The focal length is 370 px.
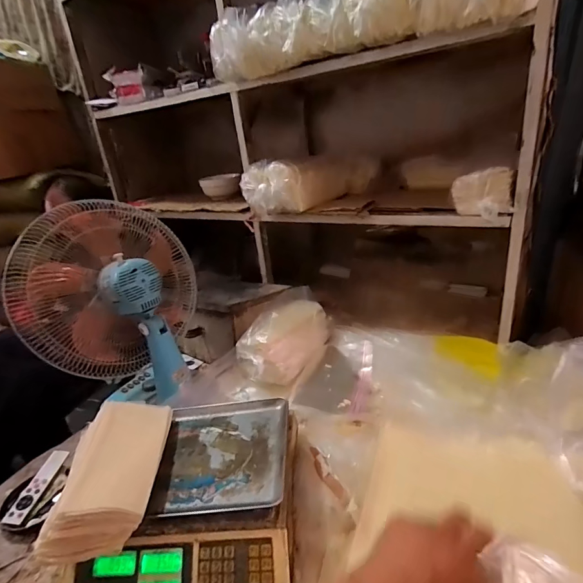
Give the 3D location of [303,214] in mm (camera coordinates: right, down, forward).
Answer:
(33, -219, 1072)

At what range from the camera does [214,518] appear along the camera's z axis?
1.792 feet

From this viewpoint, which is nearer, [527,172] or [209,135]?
[527,172]

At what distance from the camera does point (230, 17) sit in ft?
2.966

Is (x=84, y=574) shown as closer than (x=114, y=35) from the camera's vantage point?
Yes

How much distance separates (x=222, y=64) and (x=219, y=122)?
1.799ft

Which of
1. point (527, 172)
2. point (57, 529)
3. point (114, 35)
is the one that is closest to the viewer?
point (57, 529)

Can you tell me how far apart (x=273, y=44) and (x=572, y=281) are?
0.987 metres

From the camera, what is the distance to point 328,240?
5.391 feet

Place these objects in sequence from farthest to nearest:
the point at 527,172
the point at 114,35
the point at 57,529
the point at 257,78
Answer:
the point at 114,35 → the point at 257,78 → the point at 527,172 → the point at 57,529

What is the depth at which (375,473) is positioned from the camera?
59.6 cm

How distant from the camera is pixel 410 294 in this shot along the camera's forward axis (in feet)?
4.620

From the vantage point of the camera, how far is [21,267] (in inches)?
31.52

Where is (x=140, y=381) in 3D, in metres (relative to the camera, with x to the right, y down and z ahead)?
(-0.405, 0.241, 0.996)

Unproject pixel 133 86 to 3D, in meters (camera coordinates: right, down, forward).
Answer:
(-0.591, -0.763, 1.396)

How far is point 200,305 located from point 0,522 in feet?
2.070

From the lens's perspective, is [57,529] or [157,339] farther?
[157,339]

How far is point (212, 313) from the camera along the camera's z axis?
1113 millimetres

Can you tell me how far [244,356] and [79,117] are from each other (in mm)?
1481

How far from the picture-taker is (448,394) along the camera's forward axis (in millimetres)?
832

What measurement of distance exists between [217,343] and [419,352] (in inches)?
23.36

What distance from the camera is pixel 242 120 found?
43.71 inches

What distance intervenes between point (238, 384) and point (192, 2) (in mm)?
1408
